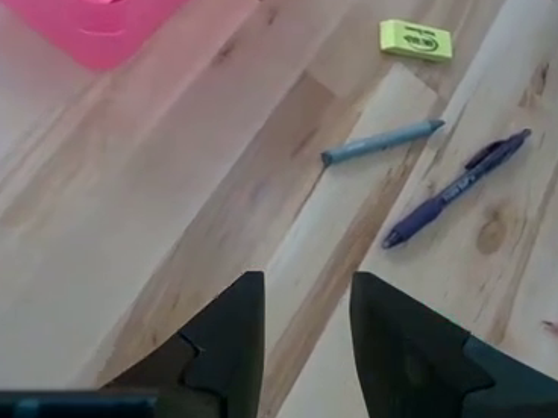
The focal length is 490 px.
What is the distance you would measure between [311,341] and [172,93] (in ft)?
0.493

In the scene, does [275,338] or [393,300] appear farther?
[275,338]

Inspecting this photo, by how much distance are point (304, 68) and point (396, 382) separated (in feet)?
0.793

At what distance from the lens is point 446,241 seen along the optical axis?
29.6cm

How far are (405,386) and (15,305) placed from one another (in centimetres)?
19.4

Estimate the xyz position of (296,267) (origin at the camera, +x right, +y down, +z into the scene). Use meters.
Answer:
(0.009, 0.031, 0.261)

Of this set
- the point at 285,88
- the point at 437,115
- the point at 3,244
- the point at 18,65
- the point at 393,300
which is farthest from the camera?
the point at 437,115

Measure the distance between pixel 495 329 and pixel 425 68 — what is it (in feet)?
0.558

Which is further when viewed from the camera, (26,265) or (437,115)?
(437,115)

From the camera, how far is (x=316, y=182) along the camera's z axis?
27.7 centimetres

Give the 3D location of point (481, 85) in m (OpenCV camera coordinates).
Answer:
(0.138, -0.084, 0.337)

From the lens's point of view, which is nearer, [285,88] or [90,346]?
[90,346]

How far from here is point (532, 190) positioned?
329 mm

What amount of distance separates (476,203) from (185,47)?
20.0 centimetres

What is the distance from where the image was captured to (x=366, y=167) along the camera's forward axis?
29.1 cm

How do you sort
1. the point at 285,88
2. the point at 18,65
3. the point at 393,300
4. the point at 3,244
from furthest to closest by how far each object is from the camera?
1. the point at 285,88
2. the point at 18,65
3. the point at 3,244
4. the point at 393,300

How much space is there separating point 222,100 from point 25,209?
0.376 ft

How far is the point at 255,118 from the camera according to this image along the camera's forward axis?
0.900ft

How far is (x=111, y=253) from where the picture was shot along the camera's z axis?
9.13 inches

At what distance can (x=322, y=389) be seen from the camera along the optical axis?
0.817 ft

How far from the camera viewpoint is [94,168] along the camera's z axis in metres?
0.239

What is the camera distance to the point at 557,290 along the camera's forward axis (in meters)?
0.315

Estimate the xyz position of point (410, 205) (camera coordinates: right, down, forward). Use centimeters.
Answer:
(7.8, -0.2, 29.4)
